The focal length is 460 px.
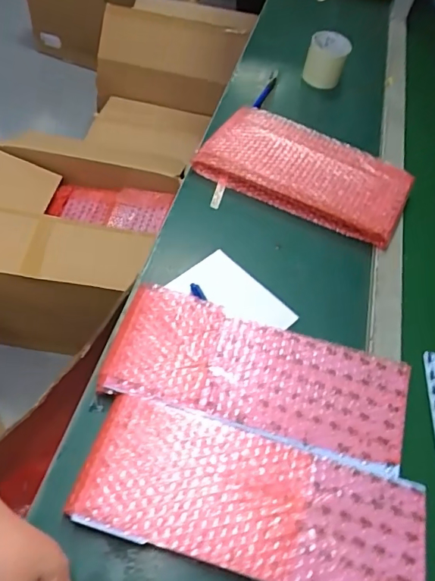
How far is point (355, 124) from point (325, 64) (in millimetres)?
127

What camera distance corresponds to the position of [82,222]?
3.818 ft

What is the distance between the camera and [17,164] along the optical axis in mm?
1260

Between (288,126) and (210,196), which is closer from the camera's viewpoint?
(210,196)

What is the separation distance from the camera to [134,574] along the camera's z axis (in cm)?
41.0

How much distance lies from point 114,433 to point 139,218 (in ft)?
2.822

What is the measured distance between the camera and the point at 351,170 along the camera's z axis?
0.719 m

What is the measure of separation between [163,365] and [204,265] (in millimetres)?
174

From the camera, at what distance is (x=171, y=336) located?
0.509m

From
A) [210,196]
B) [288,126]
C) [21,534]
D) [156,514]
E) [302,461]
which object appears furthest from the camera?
[288,126]

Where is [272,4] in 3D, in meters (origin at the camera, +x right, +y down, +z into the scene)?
(0.127, -0.662, 1.074)

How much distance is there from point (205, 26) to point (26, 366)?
1158 millimetres

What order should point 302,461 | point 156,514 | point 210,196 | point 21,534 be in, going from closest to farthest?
point 21,534 < point 156,514 < point 302,461 < point 210,196

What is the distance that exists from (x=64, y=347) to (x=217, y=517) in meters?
0.966

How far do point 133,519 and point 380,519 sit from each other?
22.8 cm

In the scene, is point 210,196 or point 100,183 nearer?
point 210,196

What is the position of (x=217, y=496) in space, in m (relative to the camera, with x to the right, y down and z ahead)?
(0.000, 0.189, 0.424)

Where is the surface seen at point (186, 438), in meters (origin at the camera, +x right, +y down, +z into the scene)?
(-0.031, 0.145, 0.453)

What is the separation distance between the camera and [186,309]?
523mm

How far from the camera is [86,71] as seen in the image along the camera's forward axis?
2.196m

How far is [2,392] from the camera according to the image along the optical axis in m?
1.323

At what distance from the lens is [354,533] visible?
1.382 feet

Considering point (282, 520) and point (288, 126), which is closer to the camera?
point (282, 520)
